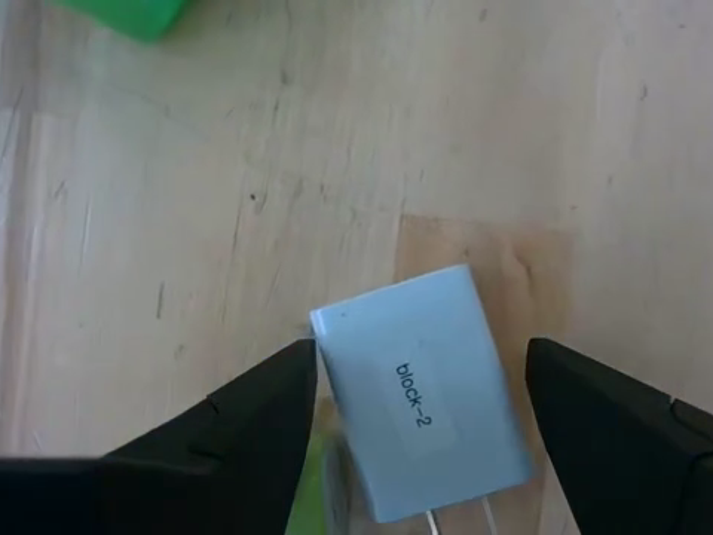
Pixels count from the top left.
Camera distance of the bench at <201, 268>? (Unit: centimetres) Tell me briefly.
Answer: Around 12.3 cm.
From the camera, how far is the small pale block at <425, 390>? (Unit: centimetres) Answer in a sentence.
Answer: The depth is 9.9 cm.
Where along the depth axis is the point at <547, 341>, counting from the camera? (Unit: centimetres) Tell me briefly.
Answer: 10.1 cm or so.
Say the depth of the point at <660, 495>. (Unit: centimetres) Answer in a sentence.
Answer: I'd say 6.2 cm.
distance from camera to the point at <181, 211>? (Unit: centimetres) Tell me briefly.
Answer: Depth: 12.4 cm.
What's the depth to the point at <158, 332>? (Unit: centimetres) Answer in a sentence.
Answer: The depth is 12.4 cm.
